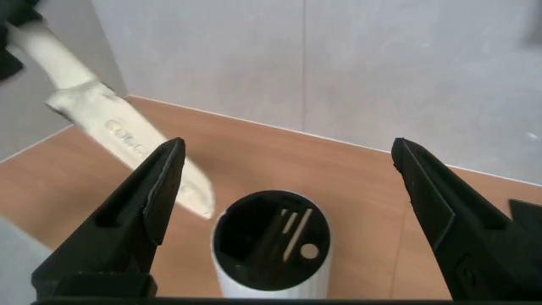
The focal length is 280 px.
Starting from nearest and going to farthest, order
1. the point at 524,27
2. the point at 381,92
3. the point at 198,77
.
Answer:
the point at 524,27
the point at 381,92
the point at 198,77

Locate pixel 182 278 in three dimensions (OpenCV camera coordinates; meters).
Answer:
(-0.153, 0.221, 0.479)

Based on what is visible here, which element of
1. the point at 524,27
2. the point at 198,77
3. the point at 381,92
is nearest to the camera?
the point at 524,27

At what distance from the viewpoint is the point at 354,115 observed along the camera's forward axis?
68.0 cm

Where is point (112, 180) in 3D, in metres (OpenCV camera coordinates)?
(-0.416, 0.077, 0.724)

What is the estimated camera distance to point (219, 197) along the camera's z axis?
631 millimetres

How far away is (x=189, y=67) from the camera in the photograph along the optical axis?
84.8 centimetres

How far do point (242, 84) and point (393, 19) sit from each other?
415 mm

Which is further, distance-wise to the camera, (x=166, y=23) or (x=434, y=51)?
(x=166, y=23)

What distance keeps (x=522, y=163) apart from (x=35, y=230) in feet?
3.48

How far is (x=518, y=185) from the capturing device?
57.9 centimetres

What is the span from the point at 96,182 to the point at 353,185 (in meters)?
0.65

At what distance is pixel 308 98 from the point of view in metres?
0.71

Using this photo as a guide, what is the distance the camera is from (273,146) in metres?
0.77

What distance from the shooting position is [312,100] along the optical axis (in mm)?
711

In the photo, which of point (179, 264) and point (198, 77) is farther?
point (198, 77)

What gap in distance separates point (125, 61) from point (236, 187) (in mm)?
683

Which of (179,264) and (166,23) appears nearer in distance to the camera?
(179,264)

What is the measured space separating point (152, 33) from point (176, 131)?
30.8 centimetres

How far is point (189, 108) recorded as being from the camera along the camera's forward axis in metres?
0.98

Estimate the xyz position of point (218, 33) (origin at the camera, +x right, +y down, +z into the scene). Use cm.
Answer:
(-13.7, -31.1, 72.5)

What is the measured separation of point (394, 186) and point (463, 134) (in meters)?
0.18

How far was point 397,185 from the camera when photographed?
0.61m
